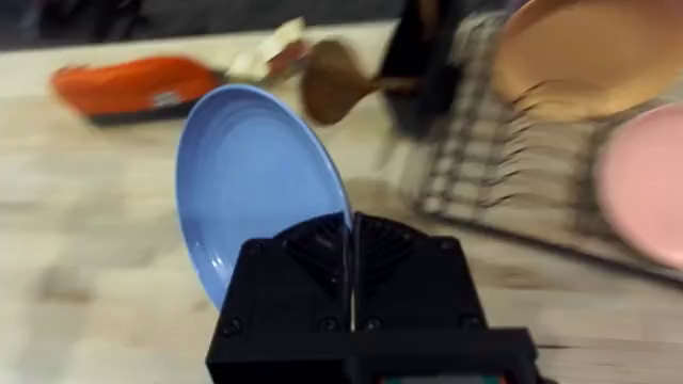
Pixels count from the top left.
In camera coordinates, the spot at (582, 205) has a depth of 45.0 centimetres.
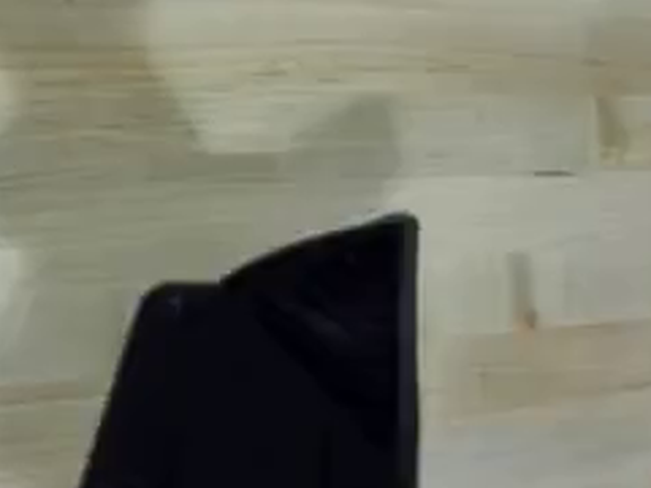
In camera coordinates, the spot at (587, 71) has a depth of 56.9 centimetres.
